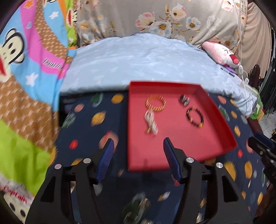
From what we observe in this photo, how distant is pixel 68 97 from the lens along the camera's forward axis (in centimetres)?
31.6

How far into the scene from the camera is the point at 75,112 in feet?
0.917

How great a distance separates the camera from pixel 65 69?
0.367 metres

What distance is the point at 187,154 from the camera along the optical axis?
0.201 meters

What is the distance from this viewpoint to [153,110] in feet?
0.939

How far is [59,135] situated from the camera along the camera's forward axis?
221 mm

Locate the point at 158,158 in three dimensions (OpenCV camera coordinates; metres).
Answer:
(0.043, 0.095, 0.197)

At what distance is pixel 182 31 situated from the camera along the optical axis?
76.3cm

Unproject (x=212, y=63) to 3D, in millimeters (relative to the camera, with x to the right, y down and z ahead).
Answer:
(583, -381, 622)

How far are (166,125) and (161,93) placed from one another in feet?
0.395

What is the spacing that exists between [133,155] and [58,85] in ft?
1.160

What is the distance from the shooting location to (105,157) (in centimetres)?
8.6

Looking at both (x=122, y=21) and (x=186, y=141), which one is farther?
(x=122, y=21)

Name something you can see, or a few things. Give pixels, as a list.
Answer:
- red tray (216, 151)
- gold beaded bracelet (156, 103)
- black beaded bracelet (195, 117)

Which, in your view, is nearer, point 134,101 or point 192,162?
point 192,162

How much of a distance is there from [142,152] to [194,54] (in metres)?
0.873

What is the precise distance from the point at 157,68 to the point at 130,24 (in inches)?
28.90

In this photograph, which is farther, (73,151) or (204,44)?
(204,44)
